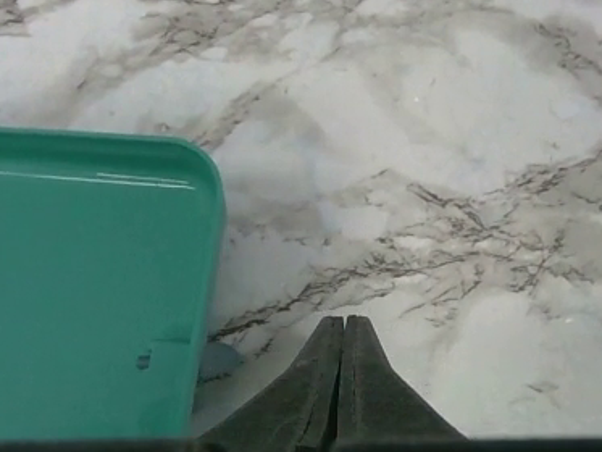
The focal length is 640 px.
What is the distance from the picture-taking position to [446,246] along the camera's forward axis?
303 mm

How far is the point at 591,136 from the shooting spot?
0.30 m

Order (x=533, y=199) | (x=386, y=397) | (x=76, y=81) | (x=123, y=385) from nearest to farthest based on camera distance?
1. (x=386, y=397)
2. (x=123, y=385)
3. (x=533, y=199)
4. (x=76, y=81)

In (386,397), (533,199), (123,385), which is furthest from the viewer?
(533,199)

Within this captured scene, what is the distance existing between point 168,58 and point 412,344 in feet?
0.62

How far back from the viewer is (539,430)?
0.933 ft

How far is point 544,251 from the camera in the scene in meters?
0.29

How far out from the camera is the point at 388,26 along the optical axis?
0.32m

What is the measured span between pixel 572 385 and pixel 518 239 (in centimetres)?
7.3

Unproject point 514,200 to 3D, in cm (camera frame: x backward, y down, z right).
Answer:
(-30.1, -1.2, 10.4)

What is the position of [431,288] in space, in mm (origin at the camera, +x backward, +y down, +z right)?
(-301, 30, 63)

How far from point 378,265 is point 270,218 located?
58 mm

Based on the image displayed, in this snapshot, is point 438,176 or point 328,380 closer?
point 328,380

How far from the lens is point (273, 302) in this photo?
312 mm

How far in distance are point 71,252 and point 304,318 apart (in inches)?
4.34

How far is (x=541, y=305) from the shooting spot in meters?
0.29

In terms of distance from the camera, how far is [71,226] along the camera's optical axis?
0.26 meters

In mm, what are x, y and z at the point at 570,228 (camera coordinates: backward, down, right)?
(-295, 1, 131)

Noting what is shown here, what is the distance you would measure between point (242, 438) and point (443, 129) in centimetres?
25.5

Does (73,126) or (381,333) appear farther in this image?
(73,126)

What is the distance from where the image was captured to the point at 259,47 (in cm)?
33.1

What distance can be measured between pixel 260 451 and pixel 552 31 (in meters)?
0.30

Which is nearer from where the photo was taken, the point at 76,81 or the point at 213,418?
the point at 213,418
